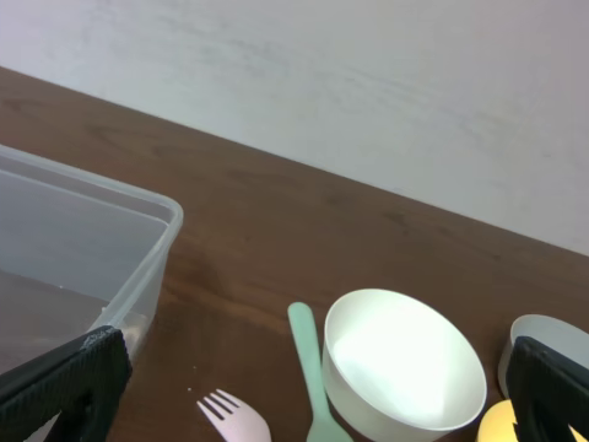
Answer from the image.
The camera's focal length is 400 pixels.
**If this photo were flipped top-to-bottom, on which side of centre would the white bowl @ (x=404, y=373) be: right or left? Format: JSON**
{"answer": "right"}

**Would someone who claims the container @ (x=49, y=237) lies left of the image centre be mistaken? Format: JSON**
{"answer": "no"}

